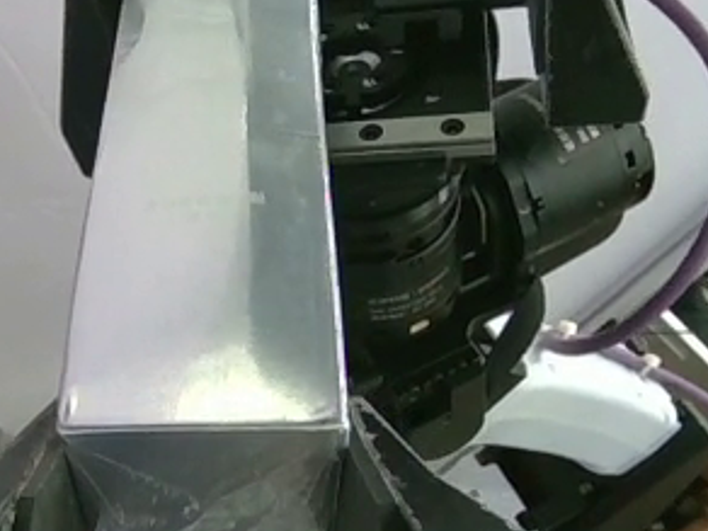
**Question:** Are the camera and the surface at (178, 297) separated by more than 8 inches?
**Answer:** No.

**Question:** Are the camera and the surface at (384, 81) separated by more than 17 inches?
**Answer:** No.

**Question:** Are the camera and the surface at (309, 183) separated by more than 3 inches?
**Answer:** Yes.

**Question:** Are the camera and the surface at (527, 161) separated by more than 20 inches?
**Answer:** No.

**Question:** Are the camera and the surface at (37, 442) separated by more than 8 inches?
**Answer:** No.

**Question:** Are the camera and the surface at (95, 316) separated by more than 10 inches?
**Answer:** No.

